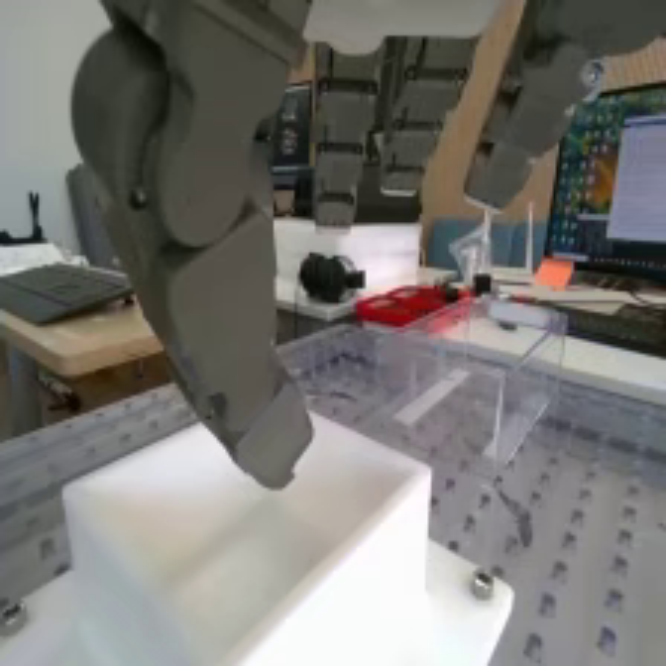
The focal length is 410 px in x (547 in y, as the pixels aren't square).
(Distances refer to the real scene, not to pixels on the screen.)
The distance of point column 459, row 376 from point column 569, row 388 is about 196 mm.
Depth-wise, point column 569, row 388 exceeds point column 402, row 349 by 81 mm.
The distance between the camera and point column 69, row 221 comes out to 2648 mm.
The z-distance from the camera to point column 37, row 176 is 2498 mm.
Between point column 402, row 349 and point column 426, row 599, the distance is 175 mm.
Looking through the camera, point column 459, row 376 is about 298 mm away.
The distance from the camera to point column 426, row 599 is 186 mm.
